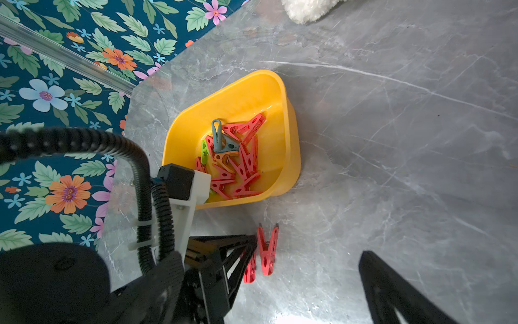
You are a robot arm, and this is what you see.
The red clothespin @ column 266, row 252 is at a depth of 24.0 cm.
The lateral offset of the red clothespin @ column 266, row 252 from the gripper fingertips is 0.1 cm to the left.
